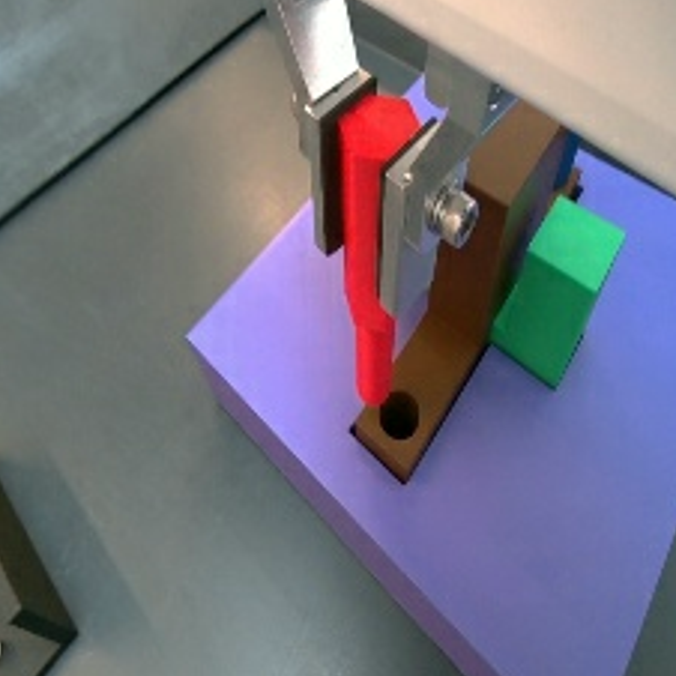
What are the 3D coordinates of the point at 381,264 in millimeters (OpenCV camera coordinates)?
(13, -17, 143)

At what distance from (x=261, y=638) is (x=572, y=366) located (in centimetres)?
18.9

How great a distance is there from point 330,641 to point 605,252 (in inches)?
7.40

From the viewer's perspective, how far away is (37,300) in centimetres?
35.3

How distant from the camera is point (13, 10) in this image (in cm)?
39.9

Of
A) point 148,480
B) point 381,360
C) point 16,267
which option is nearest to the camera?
point 381,360

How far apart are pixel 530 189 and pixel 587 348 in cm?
8.4

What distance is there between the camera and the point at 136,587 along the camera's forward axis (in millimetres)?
255

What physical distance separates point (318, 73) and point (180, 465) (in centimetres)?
21.1

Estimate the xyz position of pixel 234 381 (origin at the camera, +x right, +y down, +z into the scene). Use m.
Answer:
(-0.053, 0.017, 0.243)

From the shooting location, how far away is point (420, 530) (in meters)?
0.201

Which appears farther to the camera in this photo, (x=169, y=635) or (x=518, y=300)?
(x=169, y=635)

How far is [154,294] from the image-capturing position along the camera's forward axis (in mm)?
345

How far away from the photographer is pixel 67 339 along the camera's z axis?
33.5cm

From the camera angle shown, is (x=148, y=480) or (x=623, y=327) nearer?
(x=623, y=327)

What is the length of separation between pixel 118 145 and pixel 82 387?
0.193 m

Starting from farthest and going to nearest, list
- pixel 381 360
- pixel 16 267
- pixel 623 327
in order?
pixel 16 267
pixel 623 327
pixel 381 360

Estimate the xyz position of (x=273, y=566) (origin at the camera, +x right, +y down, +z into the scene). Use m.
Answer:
(-0.035, 0.094, 0.253)

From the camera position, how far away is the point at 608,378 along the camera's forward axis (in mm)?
225

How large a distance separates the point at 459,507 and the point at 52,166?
15.70 inches

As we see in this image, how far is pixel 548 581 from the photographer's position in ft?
0.614

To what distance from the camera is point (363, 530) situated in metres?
0.206
